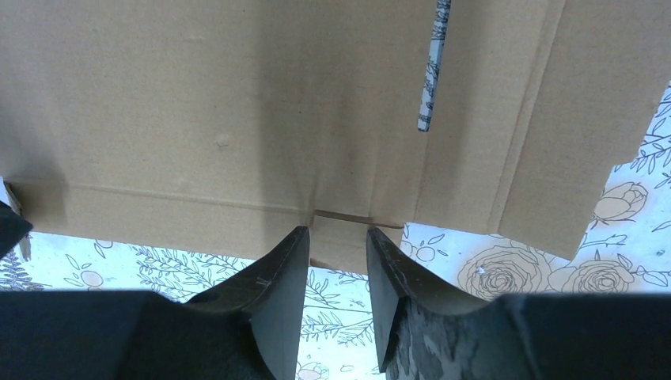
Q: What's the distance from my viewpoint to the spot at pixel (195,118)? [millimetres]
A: I'd say 142 millimetres.
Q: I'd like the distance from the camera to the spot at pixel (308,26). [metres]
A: Somewhere near 0.122 metres.
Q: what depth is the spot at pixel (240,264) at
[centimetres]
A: That's 17.1 centimetres.
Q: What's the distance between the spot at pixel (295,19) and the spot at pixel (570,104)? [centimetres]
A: I get 10.2 centimetres.
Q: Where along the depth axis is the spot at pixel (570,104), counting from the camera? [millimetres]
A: 120 millimetres.
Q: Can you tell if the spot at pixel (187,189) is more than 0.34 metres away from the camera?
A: No
